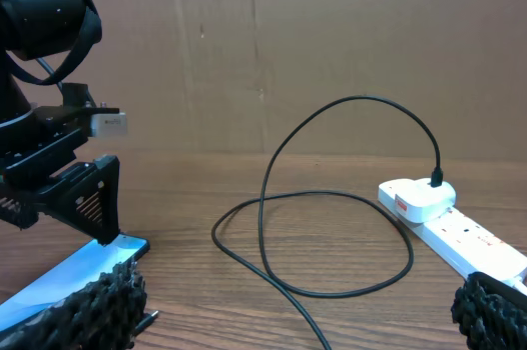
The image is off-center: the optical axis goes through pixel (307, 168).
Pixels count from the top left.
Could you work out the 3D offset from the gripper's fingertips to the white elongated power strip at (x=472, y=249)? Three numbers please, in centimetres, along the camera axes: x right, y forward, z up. (17.0, 23.9, -4.8)
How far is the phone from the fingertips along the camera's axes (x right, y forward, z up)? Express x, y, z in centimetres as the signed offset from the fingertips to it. (-24.2, 27.0, -6.9)
